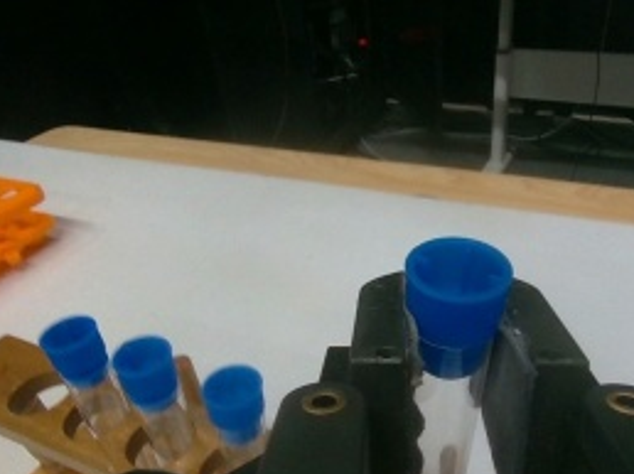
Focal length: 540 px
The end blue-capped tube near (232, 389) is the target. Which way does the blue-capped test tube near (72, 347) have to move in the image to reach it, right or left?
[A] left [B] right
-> B
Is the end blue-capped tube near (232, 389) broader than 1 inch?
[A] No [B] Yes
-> A
